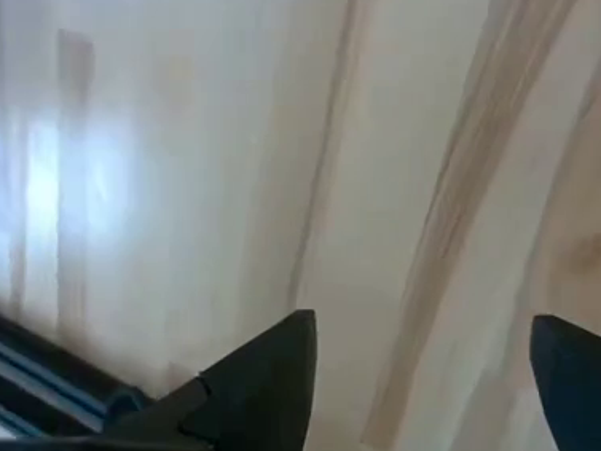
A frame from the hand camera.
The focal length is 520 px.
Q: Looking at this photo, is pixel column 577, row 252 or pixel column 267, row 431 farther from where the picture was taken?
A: Pixel column 577, row 252 is further away.
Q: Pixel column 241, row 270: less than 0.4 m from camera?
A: yes
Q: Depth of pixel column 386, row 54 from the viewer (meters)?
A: Pixel column 386, row 54 sits about 0.214 m away.
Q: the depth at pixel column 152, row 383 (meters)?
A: The depth is 0.338 m.
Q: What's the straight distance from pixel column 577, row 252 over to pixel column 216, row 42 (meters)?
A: approx 0.188 m
